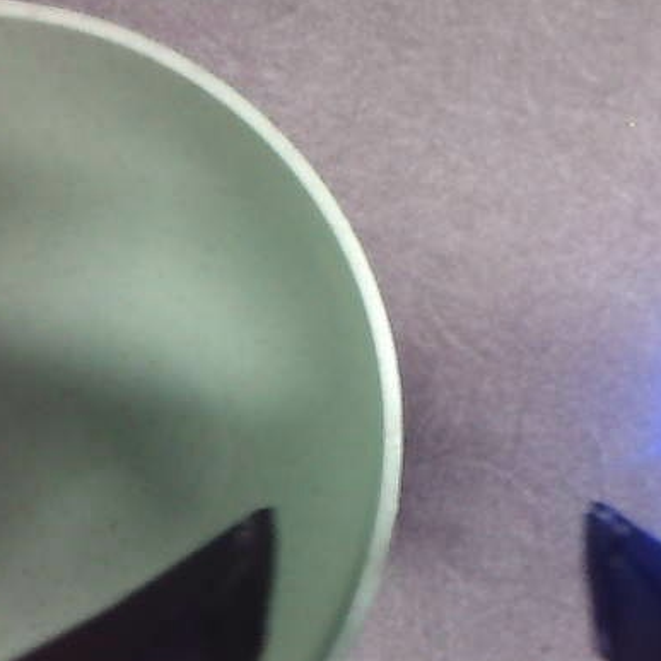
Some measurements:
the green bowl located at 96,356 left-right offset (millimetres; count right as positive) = -94
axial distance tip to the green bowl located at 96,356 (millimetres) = 92
